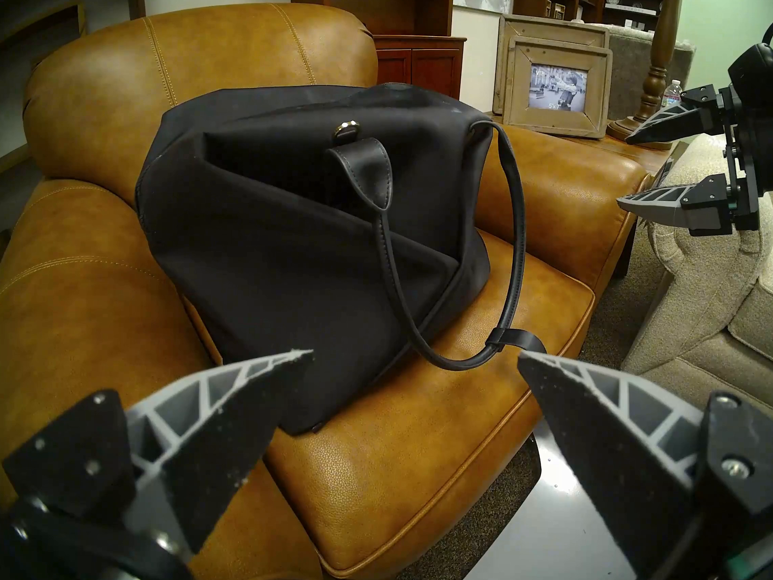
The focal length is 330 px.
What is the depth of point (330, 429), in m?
0.32
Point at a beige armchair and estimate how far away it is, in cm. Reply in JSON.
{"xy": [711, 321], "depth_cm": 64.2}
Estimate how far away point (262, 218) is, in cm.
21.1
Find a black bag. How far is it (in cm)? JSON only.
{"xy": [276, 208], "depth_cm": 21.0}
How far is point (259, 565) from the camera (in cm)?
16.1
